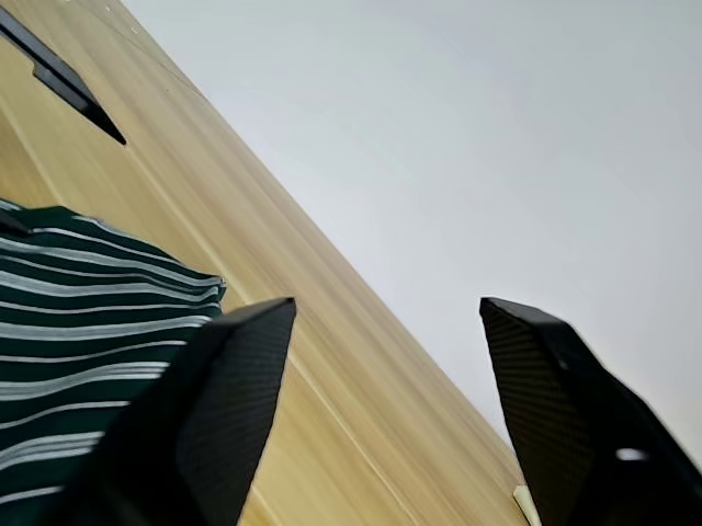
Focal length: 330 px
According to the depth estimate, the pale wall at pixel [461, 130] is 22 inches from the camera.
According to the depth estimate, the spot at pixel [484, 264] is 23 inches from the camera.
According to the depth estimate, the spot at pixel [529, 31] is 20 inches from the camera.
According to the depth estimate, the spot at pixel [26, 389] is 6 inches from the camera.
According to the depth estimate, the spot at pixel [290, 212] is 24 inches from the camera.
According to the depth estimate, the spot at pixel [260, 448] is 3 inches from the camera.
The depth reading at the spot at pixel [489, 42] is 21 inches.
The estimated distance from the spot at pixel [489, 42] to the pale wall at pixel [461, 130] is 5 inches.
